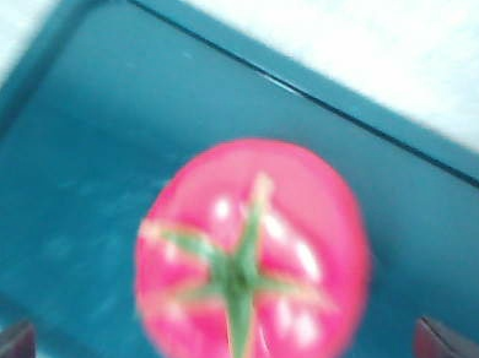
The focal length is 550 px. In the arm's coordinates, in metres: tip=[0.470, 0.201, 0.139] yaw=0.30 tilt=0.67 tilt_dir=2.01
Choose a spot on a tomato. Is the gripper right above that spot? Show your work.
Tomato: at (248, 265)
Going straight down, the gripper lands at: (238, 344)
Error right in the image ≈ 0.003 m
Error up in the image ≈ 0.021 m
Image right, in the arm's axes = (cos(yaw), sin(yaw)) = (cos(0.30), sin(0.30)) = (0.955, 0.296)
Image up, in the arm's axes = (-sin(yaw), cos(yaw)) = (-0.296, 0.955)
Move = error right × image right + error up × image up = 0.003 × (0.955, 0.296) + 0.021 × (-0.296, 0.955) = (-0.003, 0.021) m
Target = tip + move = (0.470, 0.201) + (-0.003, 0.021) = (0.467, 0.222) m
Distance to move = √((-0.003)² + 0.021²) = 0.021 m
Lined up (within 0.02 m)? 0.021 ≥ 0.02, so no
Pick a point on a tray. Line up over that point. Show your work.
Tray: at (43, 156)
Going straight down, the gripper lands at: (238, 344)
Error right in the image ≈ -0.086 m
Error up in the image ≈ 0.079 m
Image right, in the arm's axes = (cos(yaw), sin(yaw)) = (cos(0.30), sin(0.30)) = (0.955, 0.296)
Image up, in the arm's axes = (-sin(yaw), cos(yaw)) = (-0.296, 0.955)
Move = error right × image right + error up × image up = -0.086 × (0.955, 0.296) + 0.079 × (-0.296, 0.955) = (-0.106, 0.050) m
Target = tip + move = (0.470, 0.201) + (-0.106, 0.050) = (0.364, 0.251) m
Distance to move = √((-0.106)² + 0.050²) = 0.117 m
Already lined up (within 0.02 m)? 0.117 ≥ 0.02, so no
